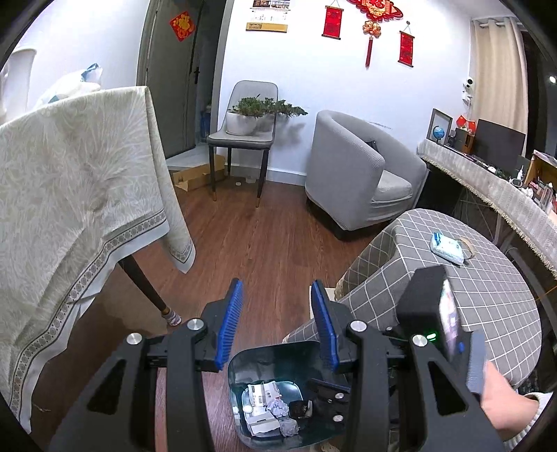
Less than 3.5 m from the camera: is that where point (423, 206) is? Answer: yep
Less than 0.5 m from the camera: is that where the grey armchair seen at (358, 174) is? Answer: nope
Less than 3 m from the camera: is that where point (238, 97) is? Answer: yep
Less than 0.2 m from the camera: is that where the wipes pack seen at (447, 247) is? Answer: nope
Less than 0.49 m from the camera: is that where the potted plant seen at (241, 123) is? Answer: nope
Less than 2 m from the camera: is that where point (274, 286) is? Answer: yep
